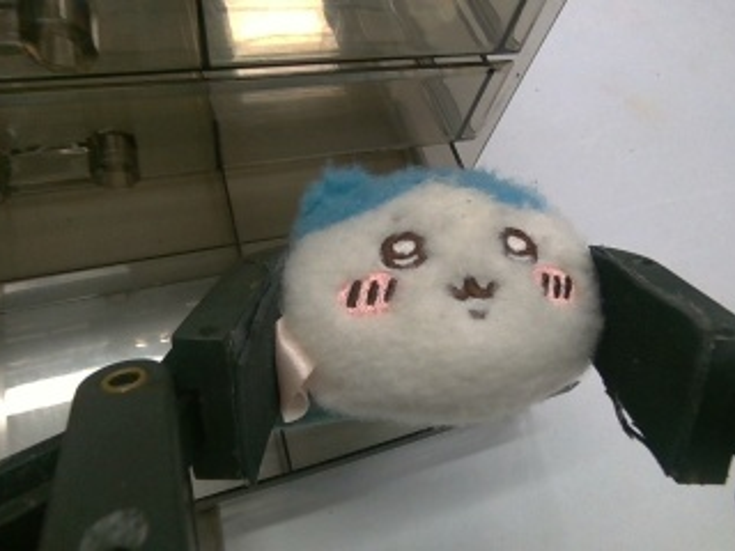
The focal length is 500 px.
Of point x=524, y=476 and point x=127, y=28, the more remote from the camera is point x=524, y=476.
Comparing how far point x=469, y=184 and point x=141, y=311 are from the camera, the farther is point x=141, y=311.
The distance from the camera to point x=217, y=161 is 0.131 m.
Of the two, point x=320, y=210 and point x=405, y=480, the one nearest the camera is point x=320, y=210.
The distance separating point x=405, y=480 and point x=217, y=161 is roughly 0.103 m.
